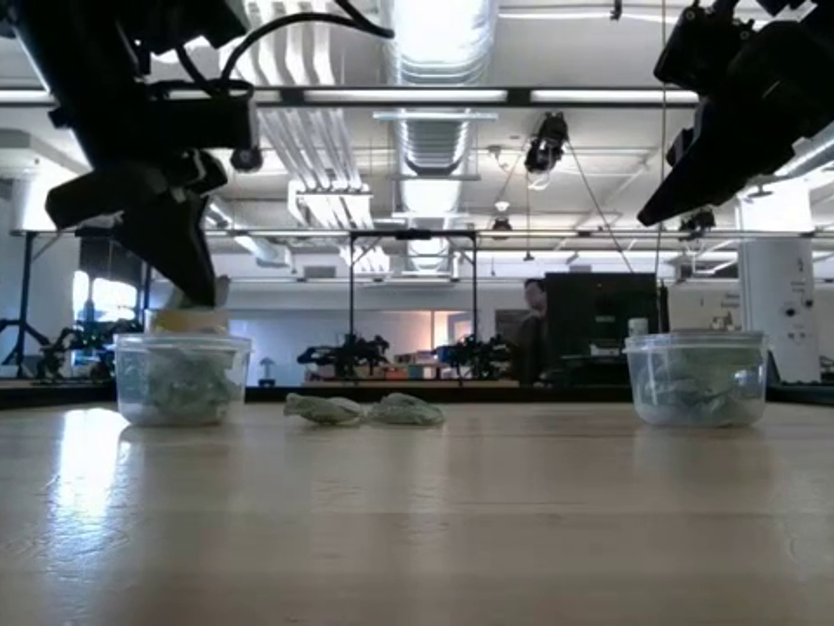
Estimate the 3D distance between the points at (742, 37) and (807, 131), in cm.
8.5
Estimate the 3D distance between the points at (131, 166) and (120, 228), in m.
0.075
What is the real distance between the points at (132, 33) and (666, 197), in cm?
35.1
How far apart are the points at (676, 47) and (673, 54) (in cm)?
1.3
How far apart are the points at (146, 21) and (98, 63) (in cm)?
3.9
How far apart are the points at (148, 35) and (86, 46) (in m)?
0.036
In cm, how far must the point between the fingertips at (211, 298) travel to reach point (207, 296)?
0.5
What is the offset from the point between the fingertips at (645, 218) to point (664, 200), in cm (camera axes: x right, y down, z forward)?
0.6, -0.9, -1.6
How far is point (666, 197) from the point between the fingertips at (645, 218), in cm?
2.1
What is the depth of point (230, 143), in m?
0.361
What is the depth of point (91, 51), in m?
0.336
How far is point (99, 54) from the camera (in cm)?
33.9
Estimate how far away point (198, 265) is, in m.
0.389
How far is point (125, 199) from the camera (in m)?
0.296
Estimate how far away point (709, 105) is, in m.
0.348
